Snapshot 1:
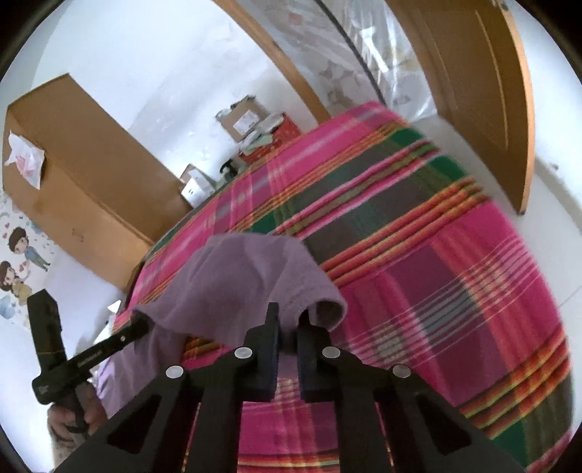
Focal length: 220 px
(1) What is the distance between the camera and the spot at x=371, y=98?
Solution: 119.7cm.
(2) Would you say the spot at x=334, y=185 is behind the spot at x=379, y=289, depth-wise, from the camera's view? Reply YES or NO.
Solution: YES.
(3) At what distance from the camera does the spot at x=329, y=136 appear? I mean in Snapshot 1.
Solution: 29.8cm.
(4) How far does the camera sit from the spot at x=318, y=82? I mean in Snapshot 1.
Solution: 113.7cm.
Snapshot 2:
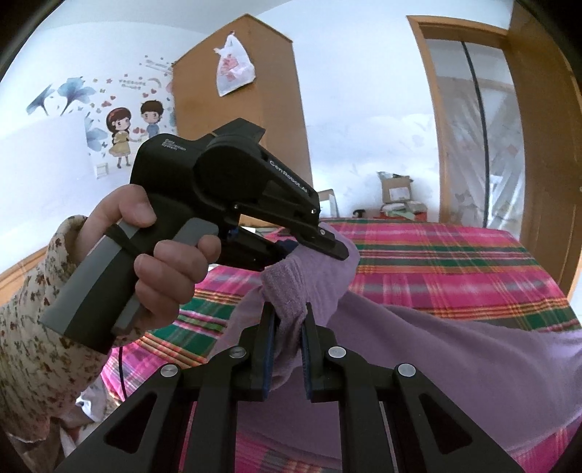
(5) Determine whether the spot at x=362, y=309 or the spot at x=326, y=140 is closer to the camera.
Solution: The spot at x=362, y=309.
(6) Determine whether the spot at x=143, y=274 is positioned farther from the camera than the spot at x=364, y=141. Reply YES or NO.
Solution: NO.
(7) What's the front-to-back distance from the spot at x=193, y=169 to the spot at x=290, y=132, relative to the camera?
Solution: 123.8cm.
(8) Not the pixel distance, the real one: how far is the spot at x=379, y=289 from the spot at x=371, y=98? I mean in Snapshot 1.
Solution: 157.8cm.
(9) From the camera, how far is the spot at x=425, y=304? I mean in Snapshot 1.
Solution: 11.1cm.
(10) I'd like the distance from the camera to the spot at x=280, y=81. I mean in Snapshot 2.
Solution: 117.2cm.
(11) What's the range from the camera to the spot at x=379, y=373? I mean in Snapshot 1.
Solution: 6.7cm.
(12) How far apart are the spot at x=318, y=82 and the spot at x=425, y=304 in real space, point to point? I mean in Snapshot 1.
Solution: 150.9cm.
